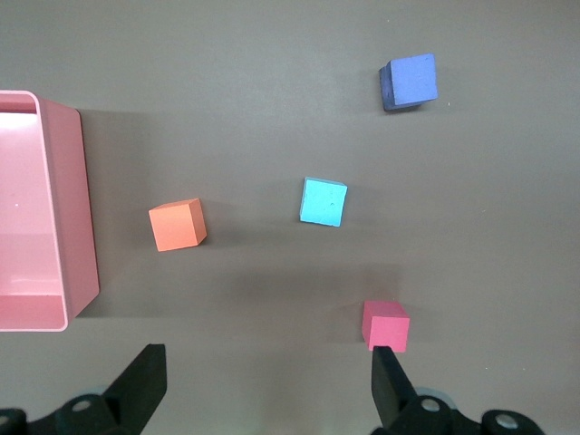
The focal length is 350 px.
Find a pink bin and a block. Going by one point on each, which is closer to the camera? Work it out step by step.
Pink bin: pixel (49, 281), depth ≈ 58.0 cm
Block: pixel (178, 222), depth ≈ 50.1 cm
Compare the depths: 50.1 < 58.0
Closer: block
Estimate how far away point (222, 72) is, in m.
0.52
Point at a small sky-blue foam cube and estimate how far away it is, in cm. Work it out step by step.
Location: (323, 195)
Edge pixels: (301, 198), (343, 205)
Apparent size = √((343 − 301)² + (205 − 198)²) = 43 px
Actual size ≈ 5.9 cm
Distance from the camera = focal length × actual size / apparent size = 350 × 5.9 / 43 = 48.0 cm
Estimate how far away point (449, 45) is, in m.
0.51
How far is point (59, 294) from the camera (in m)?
0.58
